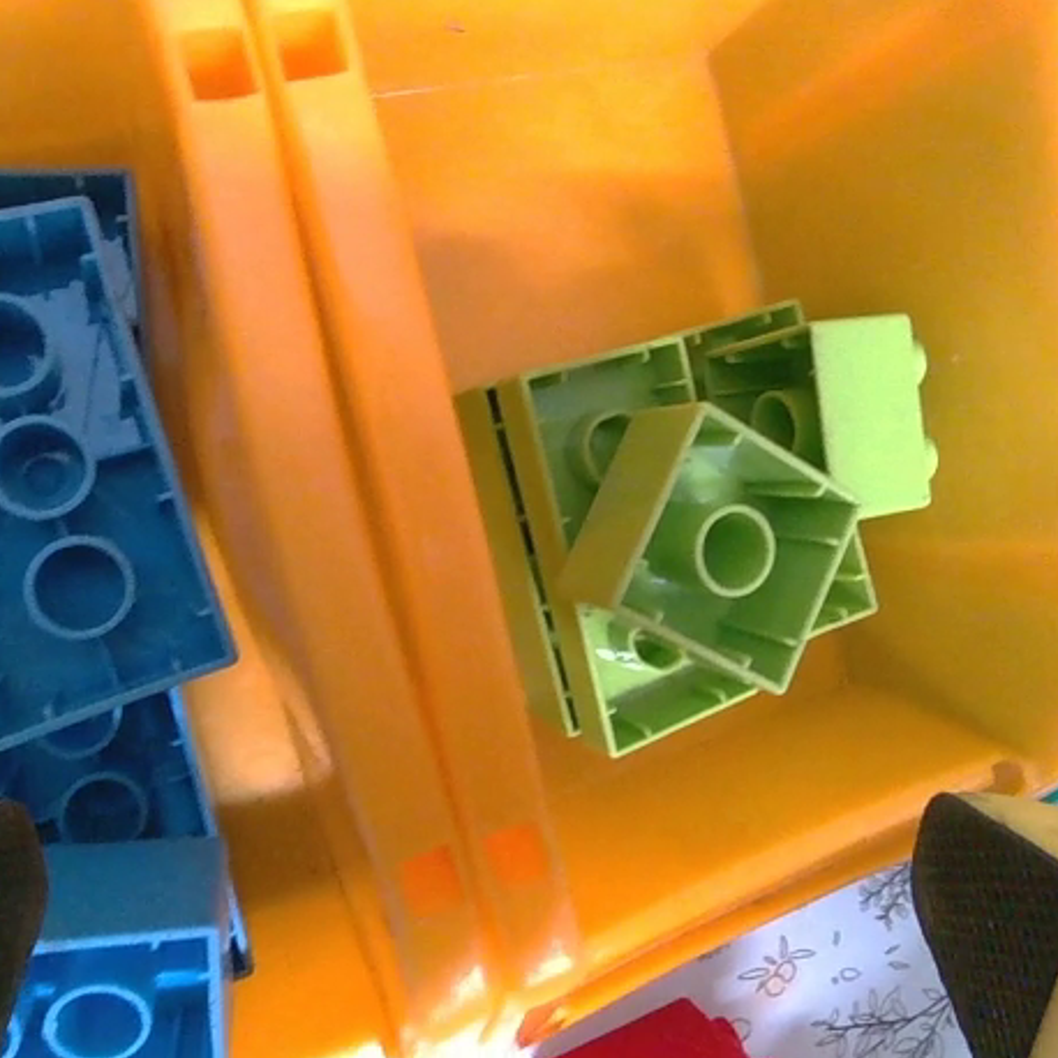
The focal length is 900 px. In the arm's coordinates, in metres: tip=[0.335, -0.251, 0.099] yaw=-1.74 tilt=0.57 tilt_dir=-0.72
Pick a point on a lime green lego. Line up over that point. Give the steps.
Lime green lego: at (714, 539)
Going straight down, the gripper lands at: (464, 830)
Offset right in the picture: about 0.046 m
Offset up in the picture: about 0.030 m
Picture right, in the arm's axes = (cos(yaw), sin(yaw)) = (cos(-1.74), sin(-1.74)) = (-0.168, -0.986)
Picture up, in the arm's axes = (-sin(yaw), cos(yaw)) = (0.986, -0.168)
Move = offset right * picture right + offset up * picture up = 0.046 * (-0.168, -0.986) + 0.030 * (0.986, -0.168) = (0.022, -0.050) m
Goal = tip + move = (0.335, -0.251) + (0.022, -0.050) = (0.357, -0.301) m
Distance to move = sqrt(0.022^2 + (-0.050)^2) = 0.055 m
Lined up before moving (within 0.02 m)? 0.055 >= 0.02, so no
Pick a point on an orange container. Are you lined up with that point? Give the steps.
Orange container: at (433, 176)
Going straight down, the gripper lands at: (464, 830)
Offset right in the picture: about 0.018 m (as if seen from straight overhead; perspective puts the point's pixel left of the landing spot)
Offset up in the picture: about 0.101 m
Picture right, in the arm's axes = (cos(yaw), sin(yaw)) = (cos(-1.74), sin(-1.74)) = (-0.168, -0.986)
Picture up, in the arm's axes = (-sin(yaw), cos(yaw)) = (0.986, -0.168)
Move = offset right * picture right + offset up * picture up = 0.018 * (-0.168, -0.986) + 0.101 * (0.986, -0.168) = (0.097, -0.035) m
Goal = tip + move = (0.335, -0.251) + (0.097, -0.035) = (0.432, -0.286) m
Distance to move = sqrt(0.097^2 + (-0.035)^2) = 0.103 m
Lined up (within 0.02 m)? 0.103 >= 0.02, so no
